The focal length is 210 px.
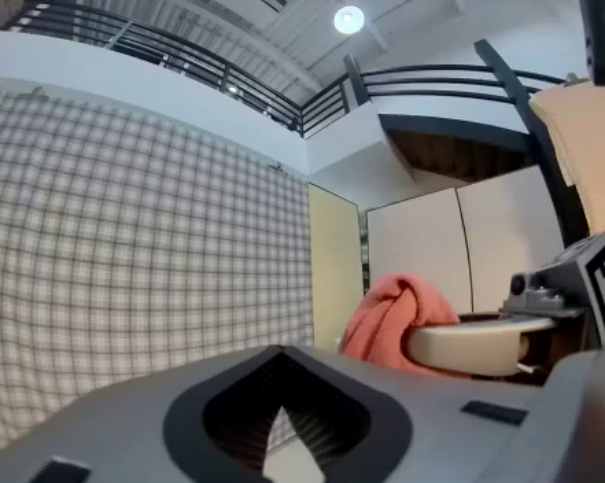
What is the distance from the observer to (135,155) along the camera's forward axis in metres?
0.53

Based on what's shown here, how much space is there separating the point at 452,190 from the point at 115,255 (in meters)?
2.00

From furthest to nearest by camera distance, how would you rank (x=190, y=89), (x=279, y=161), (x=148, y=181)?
(x=279, y=161), (x=190, y=89), (x=148, y=181)

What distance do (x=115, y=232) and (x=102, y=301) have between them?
217 mm

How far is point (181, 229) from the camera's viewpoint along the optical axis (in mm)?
638

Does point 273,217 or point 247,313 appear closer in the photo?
point 247,313

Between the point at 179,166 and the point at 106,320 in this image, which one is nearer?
the point at 106,320

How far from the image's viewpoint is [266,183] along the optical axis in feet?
3.07

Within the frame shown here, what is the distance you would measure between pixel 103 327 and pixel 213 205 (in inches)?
22.33

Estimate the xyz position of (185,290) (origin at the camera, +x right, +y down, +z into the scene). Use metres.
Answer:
(-0.394, 0.168, 0.623)

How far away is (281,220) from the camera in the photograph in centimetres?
98.0

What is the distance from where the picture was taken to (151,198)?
571 millimetres

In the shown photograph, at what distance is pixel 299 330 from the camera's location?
985 millimetres

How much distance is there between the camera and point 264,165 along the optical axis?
3.059ft

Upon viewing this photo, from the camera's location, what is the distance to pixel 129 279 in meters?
0.50

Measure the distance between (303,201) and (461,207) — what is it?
1.18 metres

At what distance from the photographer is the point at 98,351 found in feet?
1.30

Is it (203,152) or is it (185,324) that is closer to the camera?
(185,324)

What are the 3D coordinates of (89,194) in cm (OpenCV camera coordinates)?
(-64.2, -15.1, 43.1)

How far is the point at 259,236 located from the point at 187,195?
1.136 feet

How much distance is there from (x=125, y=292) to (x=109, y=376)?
0.28 metres

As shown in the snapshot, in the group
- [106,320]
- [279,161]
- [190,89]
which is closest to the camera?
[106,320]

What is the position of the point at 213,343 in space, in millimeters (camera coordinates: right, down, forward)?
(-320, 380, 665)
